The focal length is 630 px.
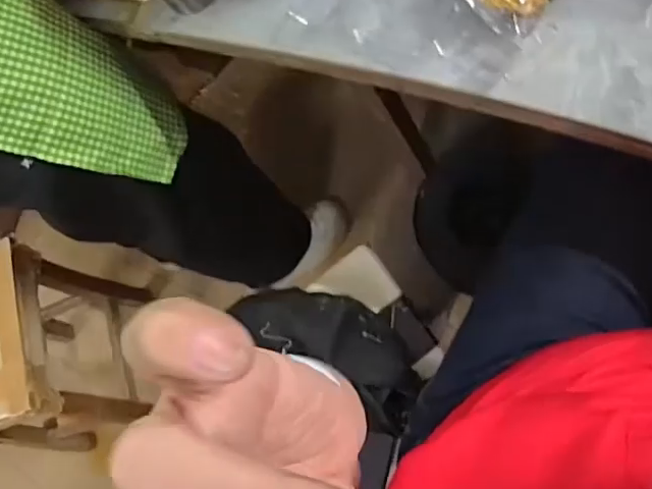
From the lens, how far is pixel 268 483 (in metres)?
0.11

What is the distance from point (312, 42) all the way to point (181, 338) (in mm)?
451

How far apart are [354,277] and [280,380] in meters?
0.59

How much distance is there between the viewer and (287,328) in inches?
27.19

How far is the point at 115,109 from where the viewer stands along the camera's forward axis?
0.65m

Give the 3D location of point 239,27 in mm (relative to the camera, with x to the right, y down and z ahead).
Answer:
(-77, -201, 553)

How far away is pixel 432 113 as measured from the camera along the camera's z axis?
4.054 ft

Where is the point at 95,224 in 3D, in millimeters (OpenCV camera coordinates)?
(-276, -22, 717)

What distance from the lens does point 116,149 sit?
0.66m

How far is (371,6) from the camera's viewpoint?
51.0 cm

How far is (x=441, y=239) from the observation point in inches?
44.94

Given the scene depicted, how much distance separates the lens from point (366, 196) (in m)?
1.28

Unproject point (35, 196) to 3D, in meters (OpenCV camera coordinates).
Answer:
(-0.307, -0.049, 0.614)

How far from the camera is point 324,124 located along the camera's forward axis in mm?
1350
